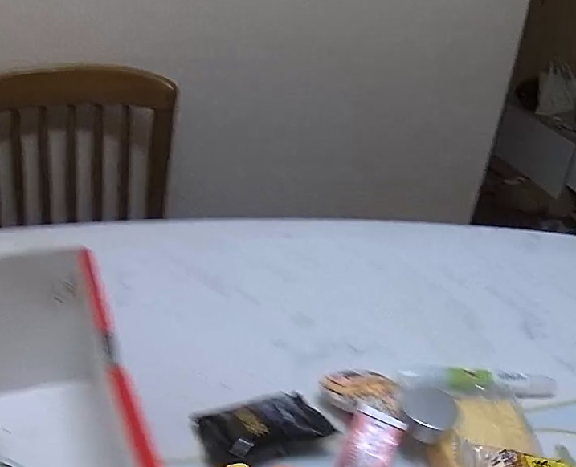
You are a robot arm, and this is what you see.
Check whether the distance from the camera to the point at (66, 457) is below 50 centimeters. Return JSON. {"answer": true}
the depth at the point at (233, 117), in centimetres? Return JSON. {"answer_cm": 127.5}
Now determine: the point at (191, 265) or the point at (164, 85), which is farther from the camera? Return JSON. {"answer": "point at (164, 85)"}
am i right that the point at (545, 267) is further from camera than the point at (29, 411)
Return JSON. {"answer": true}
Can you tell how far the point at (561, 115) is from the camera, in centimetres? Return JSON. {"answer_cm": 288.6}
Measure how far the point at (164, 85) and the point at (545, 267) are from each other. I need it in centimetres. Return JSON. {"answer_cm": 73.6}
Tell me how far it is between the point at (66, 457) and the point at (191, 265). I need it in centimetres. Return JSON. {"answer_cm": 24.7}
